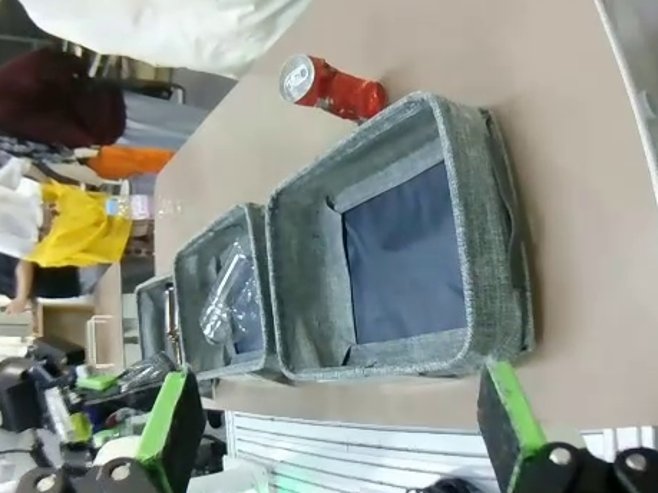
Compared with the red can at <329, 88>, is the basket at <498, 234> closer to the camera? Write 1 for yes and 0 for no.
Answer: 1
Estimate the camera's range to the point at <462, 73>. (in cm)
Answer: Roughly 48.2 centimetres.
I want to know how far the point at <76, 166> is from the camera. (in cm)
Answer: About 266.1 centimetres.
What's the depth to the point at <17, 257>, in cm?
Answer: About 235.0 centimetres from the camera.
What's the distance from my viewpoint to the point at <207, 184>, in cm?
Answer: The point at <207, 184> sits about 102.9 centimetres away.
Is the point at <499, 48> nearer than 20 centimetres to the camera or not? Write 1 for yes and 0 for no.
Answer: 0
